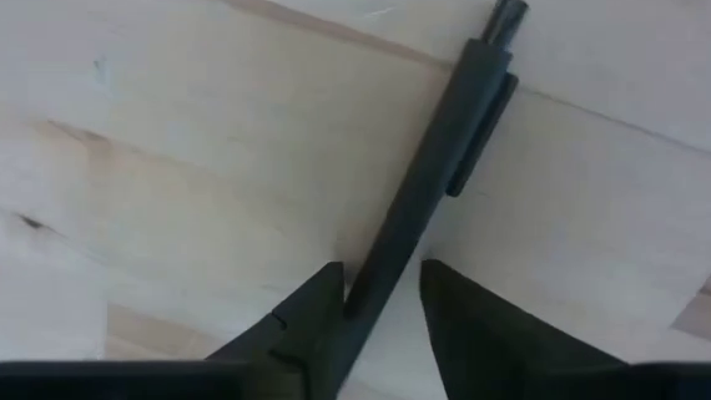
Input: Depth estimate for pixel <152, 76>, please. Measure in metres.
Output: 0.085
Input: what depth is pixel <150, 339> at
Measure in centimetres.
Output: 11.1
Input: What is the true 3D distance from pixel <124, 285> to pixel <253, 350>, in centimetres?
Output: 6.4
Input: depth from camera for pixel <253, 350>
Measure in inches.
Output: 2.4
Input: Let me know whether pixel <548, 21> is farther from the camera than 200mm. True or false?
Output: False
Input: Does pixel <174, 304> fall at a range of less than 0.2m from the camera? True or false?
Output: True
